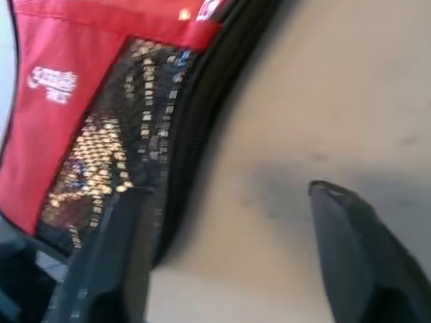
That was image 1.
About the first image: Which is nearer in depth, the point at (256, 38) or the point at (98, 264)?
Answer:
The point at (98, 264)
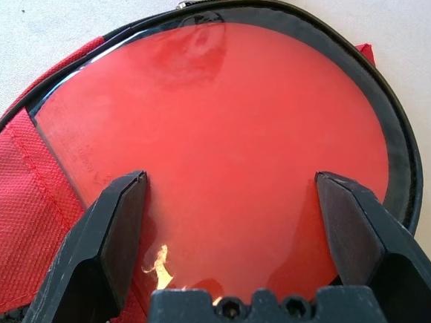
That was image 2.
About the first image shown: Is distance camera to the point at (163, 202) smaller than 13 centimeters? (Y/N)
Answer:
N
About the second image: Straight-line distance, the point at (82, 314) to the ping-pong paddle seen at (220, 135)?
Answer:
8.6 centimeters
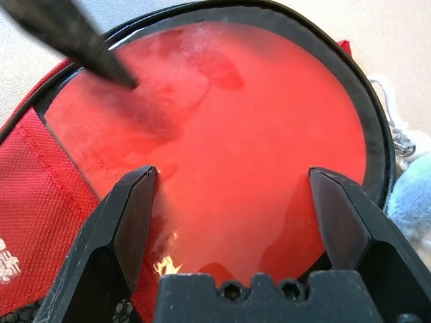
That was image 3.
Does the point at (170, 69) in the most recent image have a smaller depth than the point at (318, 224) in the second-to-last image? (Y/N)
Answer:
N
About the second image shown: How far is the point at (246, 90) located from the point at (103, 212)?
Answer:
9.0 centimeters
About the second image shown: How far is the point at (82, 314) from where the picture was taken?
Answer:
6.9 centimeters
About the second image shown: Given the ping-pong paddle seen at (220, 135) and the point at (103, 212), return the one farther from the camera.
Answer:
The ping-pong paddle seen at (220, 135)
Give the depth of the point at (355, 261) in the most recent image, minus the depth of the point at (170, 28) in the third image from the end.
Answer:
-7.2 centimeters
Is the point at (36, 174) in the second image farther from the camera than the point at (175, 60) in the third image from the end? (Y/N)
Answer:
N
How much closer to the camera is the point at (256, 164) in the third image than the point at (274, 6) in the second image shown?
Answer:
3.2 centimeters
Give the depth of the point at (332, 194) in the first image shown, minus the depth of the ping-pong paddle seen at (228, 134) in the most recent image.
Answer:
-2.9 centimeters
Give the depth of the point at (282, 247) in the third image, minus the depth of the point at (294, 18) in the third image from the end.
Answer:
-2.9 centimeters
